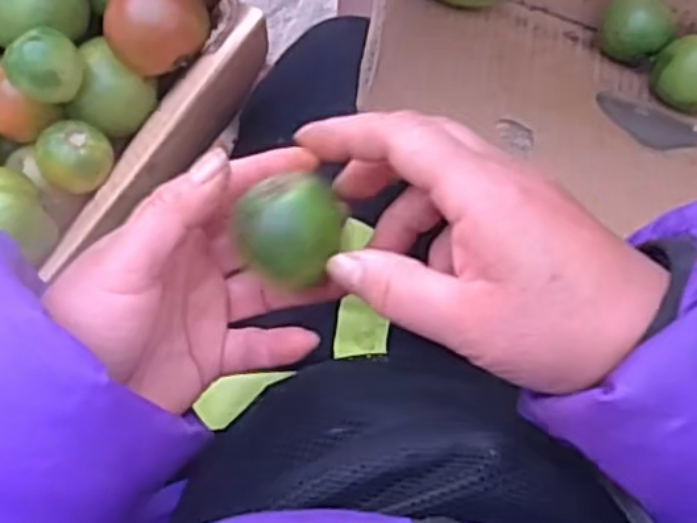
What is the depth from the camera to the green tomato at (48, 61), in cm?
45.1
